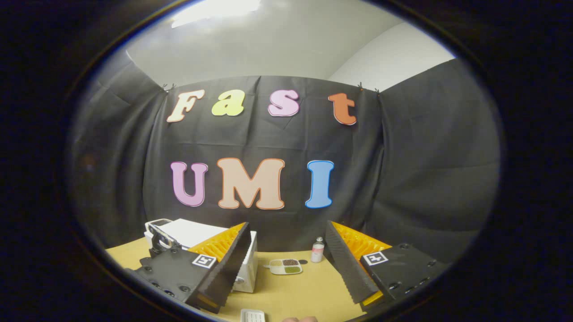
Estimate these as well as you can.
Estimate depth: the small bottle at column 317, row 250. about 63.6 cm
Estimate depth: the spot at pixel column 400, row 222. about 57.2 cm
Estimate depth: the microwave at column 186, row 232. about 43.7 cm
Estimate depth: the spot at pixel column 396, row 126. about 73.2 cm
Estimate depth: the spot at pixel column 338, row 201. about 80.9 cm
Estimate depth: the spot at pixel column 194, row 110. about 77.6 cm
